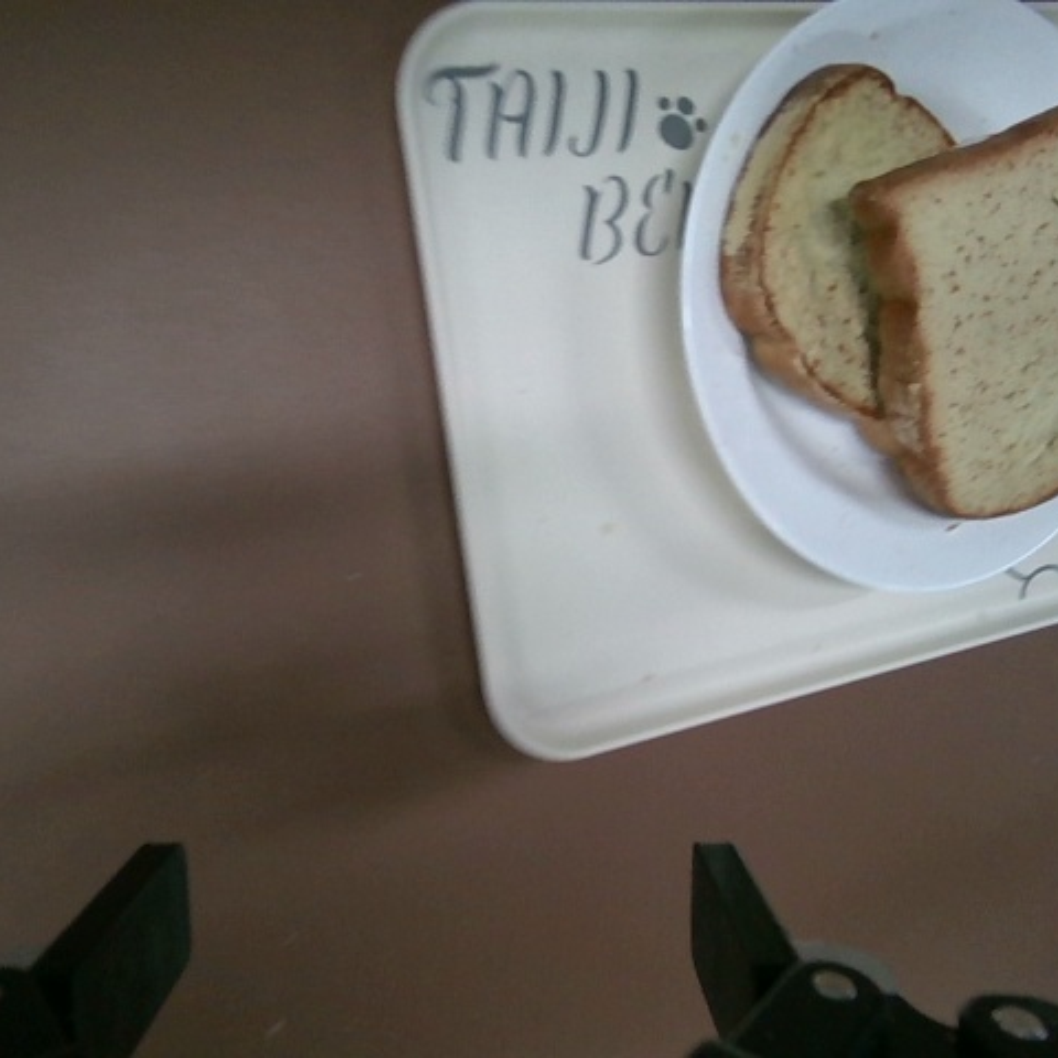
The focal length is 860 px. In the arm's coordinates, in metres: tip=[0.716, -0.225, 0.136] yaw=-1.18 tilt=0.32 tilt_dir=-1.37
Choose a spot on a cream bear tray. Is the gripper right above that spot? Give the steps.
Cream bear tray: at (644, 611)
Spot straight below the gripper: (339, 662)
Offset right in the picture: about 0.118 m
Offset up in the picture: about 0.008 m
Picture right, in the arm's axes = (cos(yaw), sin(yaw)) = (cos(-1.18), sin(-1.18)) = (0.381, -0.925)
Picture up, in the arm's axes = (-sin(yaw), cos(yaw)) = (0.925, 0.381)
Move = offset right * picture right + offset up * picture up = 0.118 * (0.381, -0.925) + 0.008 * (0.925, 0.381) = (0.052, -0.106) m
Target = tip + move = (0.716, -0.225) + (0.052, -0.106) = (0.768, -0.331) m
Length of the move = sqrt(0.052^2 + (-0.106)^2) = 0.118 m
Lined up (within 0.02 m)? 0.118 >= 0.02, so no
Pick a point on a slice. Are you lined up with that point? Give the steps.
Slice: at (1010, 243)
Spot straight below the gripper: (339, 662)
Offset right in the picture: about 0.225 m
Offset up in the picture: about 0.139 m
Picture right, in the arm's axes = (cos(yaw), sin(yaw)) = (cos(-1.18), sin(-1.18)) = (0.381, -0.925)
Picture up, in the arm's axes = (-sin(yaw), cos(yaw)) = (0.925, 0.381)
Move = offset right * picture right + offset up * picture up = 0.225 * (0.381, -0.925) + 0.139 * (0.925, 0.381) = (0.214, -0.155) m
Target = tip + move = (0.716, -0.225) + (0.214, -0.155) = (0.930, -0.380) m
Length of the move = sqrt(0.214^2 + (-0.155)^2) = 0.264 m
Lined up (within 0.02 m)? 0.264 >= 0.02, so no
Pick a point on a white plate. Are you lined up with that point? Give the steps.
White plate: at (986, 65)
Spot straight below the gripper: (339, 662)
Offset right in the picture: about 0.250 m
Offset up in the picture: about 0.212 m
Picture right, in the arm's axes = (cos(yaw), sin(yaw)) = (cos(-1.18), sin(-1.18)) = (0.381, -0.925)
Picture up, in the arm's axes = (-sin(yaw), cos(yaw)) = (0.925, 0.381)
Move = offset right * picture right + offset up * picture up = 0.250 * (0.381, -0.925) + 0.212 * (0.925, 0.381) = (0.291, -0.150) m
Target = tip + move = (0.716, -0.225) + (0.291, -0.150) = (1.007, -0.375) m
Length of the move = sqrt(0.291^2 + (-0.150)^2) = 0.327 m
Lined up (within 0.02 m)? 0.327 >= 0.02, so no
